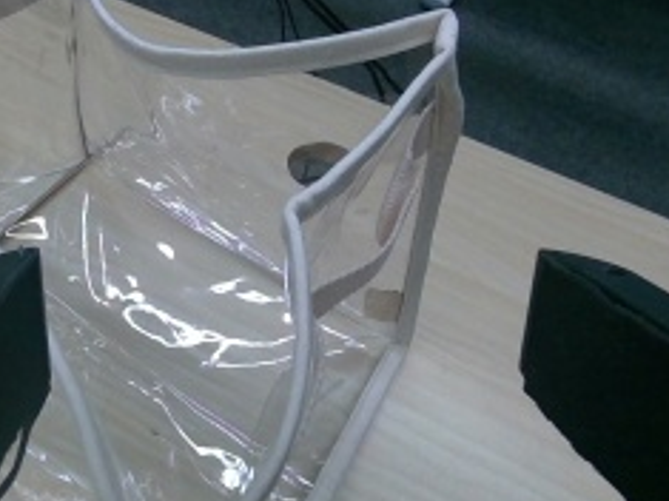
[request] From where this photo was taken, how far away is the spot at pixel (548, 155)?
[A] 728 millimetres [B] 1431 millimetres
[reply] B
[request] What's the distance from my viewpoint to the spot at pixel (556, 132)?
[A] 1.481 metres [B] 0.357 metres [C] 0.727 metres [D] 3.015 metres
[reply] A
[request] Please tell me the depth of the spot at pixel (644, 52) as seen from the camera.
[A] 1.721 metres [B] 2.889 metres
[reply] A
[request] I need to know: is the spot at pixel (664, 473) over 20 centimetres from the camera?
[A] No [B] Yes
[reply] A
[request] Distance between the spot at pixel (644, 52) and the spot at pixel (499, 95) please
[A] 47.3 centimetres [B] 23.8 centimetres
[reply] A
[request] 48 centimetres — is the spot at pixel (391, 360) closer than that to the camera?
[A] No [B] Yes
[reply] B
